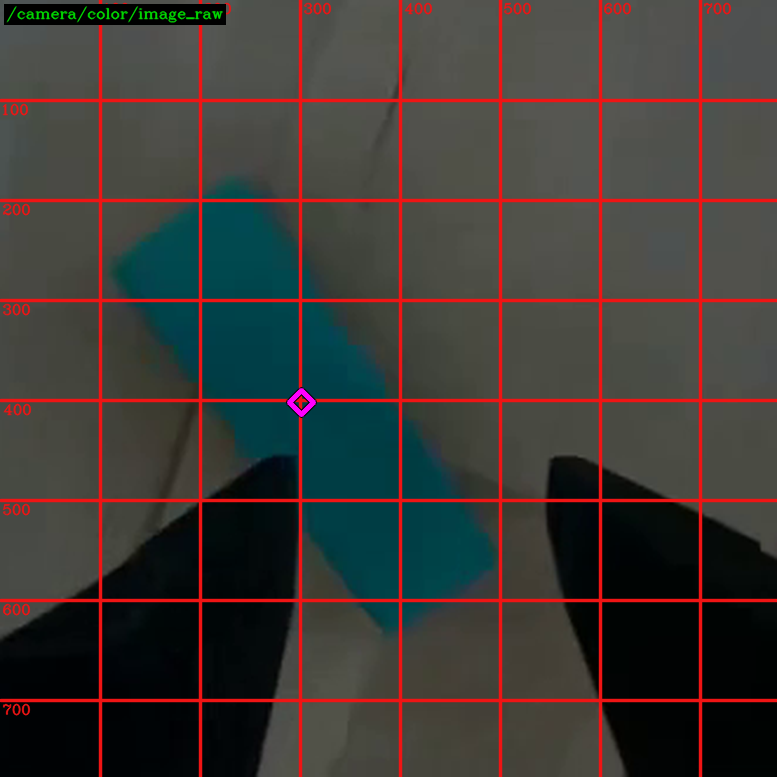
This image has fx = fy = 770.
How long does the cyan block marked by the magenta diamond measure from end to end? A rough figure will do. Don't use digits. eight centimetres
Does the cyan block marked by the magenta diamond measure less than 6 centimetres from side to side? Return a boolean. true
